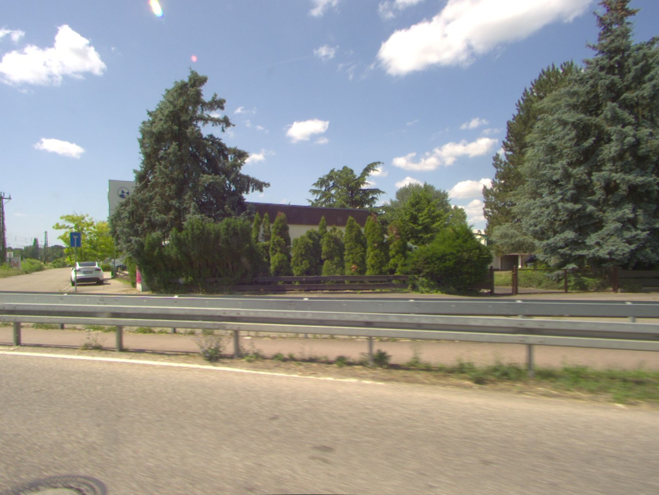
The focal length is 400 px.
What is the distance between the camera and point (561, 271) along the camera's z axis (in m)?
20.5

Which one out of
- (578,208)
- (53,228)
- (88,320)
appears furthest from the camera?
(53,228)

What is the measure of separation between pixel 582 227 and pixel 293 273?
47.9 feet

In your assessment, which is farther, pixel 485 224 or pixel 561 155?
pixel 485 224

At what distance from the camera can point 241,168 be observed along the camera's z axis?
19.5m

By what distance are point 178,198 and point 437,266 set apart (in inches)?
456

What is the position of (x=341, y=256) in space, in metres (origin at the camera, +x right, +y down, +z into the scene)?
(0.45, 0.37, 16.75)

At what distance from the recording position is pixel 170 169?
18.6 meters

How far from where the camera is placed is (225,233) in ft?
50.1

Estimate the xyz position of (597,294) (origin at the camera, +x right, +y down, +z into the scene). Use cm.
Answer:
(1163, 197, 1828)

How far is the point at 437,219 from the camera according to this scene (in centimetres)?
4531

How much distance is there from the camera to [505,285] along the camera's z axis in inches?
933

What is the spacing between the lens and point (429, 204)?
1860 inches

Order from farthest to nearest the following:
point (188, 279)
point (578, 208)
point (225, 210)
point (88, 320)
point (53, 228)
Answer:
point (53, 228)
point (578, 208)
point (225, 210)
point (188, 279)
point (88, 320)

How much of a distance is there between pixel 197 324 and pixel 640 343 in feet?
18.5

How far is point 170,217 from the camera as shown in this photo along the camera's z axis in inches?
651

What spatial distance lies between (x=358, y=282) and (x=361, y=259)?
907mm

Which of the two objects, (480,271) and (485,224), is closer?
(480,271)

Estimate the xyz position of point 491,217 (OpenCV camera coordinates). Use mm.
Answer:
(15351, -2755, 39523)

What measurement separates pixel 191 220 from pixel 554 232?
18220mm

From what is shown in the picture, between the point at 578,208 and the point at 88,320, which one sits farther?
the point at 578,208

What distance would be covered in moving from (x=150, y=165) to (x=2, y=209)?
54198 mm

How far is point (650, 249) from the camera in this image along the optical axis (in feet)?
62.2
